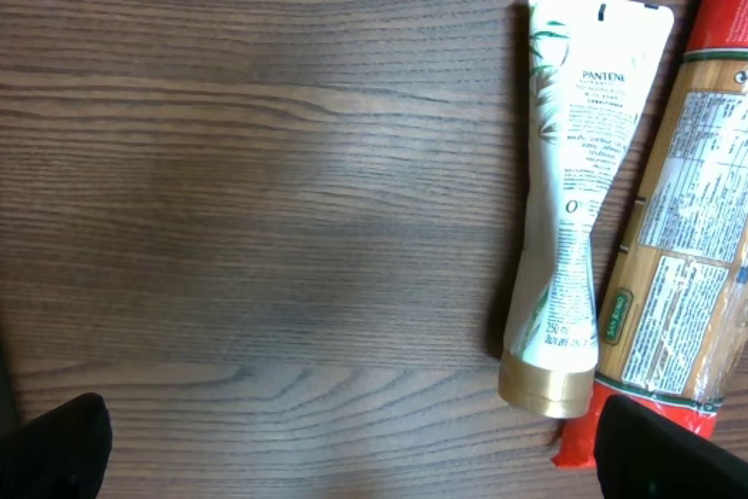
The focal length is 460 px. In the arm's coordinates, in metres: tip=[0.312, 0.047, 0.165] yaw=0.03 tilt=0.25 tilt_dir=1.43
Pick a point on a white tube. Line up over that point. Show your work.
White tube: at (597, 40)
Where the gripper would land: (331, 250)
Error right in the picture ~ 0.129 m
Error up in the picture ~ 0.110 m
Picture right, in the arm's axes = (cos(yaw), sin(yaw)) = (cos(0.03), sin(0.03)) = (1.000, 0.030)
Picture up, in the arm's axes = (-sin(yaw), cos(yaw)) = (-0.030, 1.000)
Move = error right * picture right + error up * picture up = 0.129 * (1.000, 0.030) + 0.110 * (-0.030, 1.000) = (0.126, 0.114) m
New position = tip + move = (0.312, 0.047) + (0.126, 0.114) = (0.438, 0.161) m
Length of the move = sqrt(0.126**2 + 0.114**2) = 0.170 m
Lined up before the move (within 0.02 m)? 0.170 >= 0.02, so no
